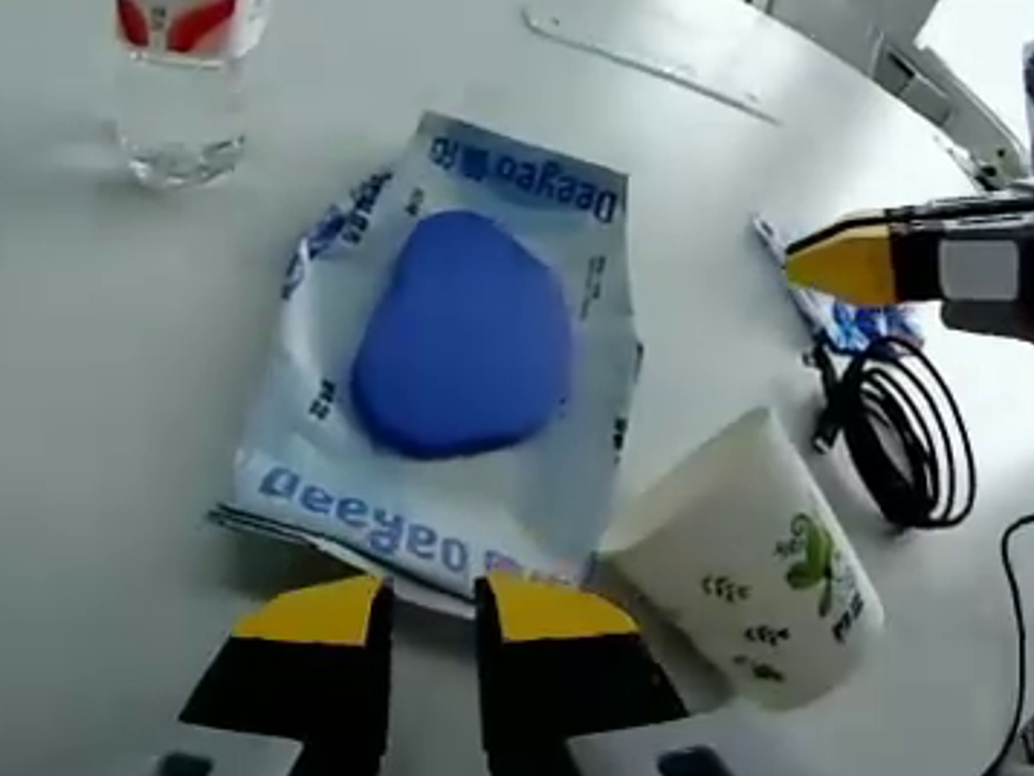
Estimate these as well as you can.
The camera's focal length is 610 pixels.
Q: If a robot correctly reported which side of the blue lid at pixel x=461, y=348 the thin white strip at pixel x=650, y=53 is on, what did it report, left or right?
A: right
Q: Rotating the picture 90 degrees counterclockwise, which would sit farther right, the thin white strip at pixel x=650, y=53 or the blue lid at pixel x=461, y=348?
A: the blue lid
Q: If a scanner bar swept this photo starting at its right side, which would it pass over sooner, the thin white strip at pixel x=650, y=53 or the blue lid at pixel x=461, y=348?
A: the thin white strip
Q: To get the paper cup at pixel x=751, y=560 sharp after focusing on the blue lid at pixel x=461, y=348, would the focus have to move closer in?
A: yes
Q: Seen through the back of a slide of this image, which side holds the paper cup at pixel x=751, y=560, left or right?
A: left
